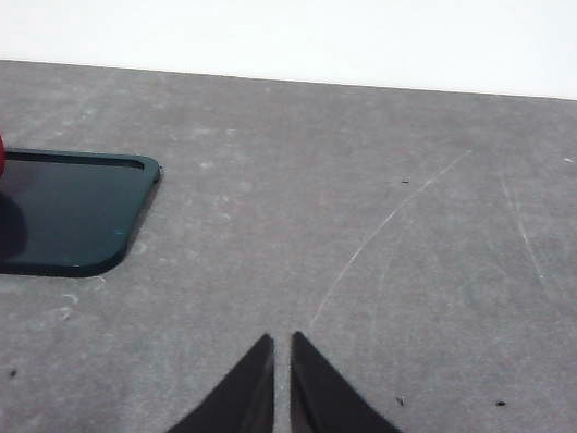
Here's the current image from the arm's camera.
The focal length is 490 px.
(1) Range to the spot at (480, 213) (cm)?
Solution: 42.5 centimeters
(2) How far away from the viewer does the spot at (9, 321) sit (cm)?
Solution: 27.2 centimeters
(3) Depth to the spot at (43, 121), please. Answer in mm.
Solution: 509 millimeters
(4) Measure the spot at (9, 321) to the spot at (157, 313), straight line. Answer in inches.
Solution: 3.2 inches
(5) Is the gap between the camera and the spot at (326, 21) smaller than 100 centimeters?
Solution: Yes
